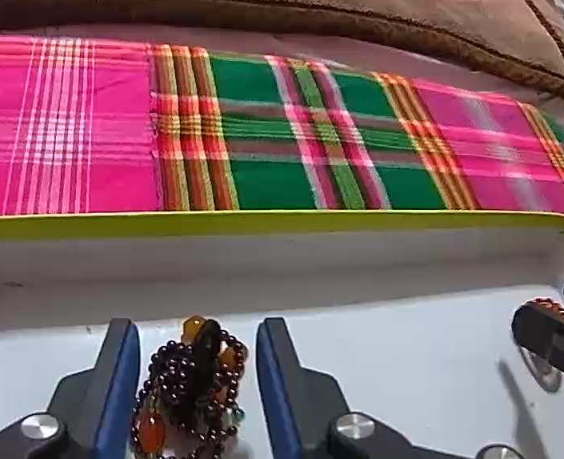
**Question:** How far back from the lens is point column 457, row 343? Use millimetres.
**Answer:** Around 195 millimetres.

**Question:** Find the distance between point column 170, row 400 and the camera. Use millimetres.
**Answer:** Around 133 millimetres.

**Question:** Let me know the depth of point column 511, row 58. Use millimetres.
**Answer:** Around 696 millimetres.

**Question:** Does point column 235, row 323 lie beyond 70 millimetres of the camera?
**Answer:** Yes.

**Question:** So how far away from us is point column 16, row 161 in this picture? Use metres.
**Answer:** Around 0.18 metres.

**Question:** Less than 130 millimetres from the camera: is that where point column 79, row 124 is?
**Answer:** No.

